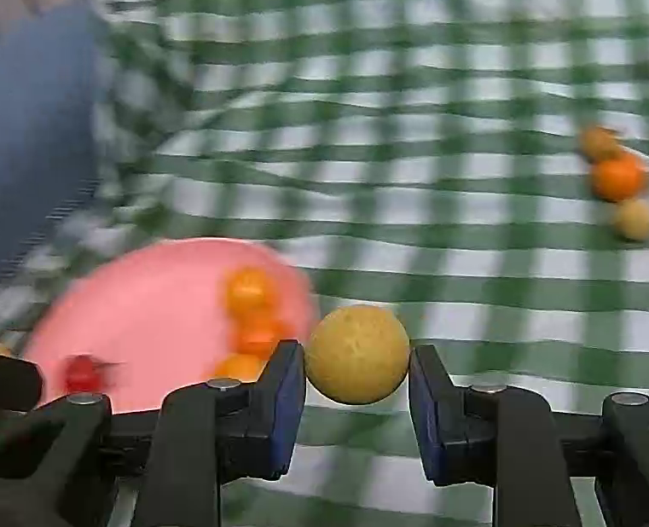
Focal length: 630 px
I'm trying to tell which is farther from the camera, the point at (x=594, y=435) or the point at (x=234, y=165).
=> The point at (x=234, y=165).
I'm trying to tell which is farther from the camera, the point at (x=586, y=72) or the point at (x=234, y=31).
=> The point at (x=234, y=31).
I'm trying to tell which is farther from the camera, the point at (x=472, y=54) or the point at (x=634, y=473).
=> The point at (x=472, y=54).
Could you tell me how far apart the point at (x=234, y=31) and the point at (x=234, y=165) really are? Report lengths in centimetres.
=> 22 cm.
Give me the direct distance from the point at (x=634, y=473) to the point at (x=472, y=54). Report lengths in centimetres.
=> 60 cm.
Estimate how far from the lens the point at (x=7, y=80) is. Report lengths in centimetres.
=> 52 cm.
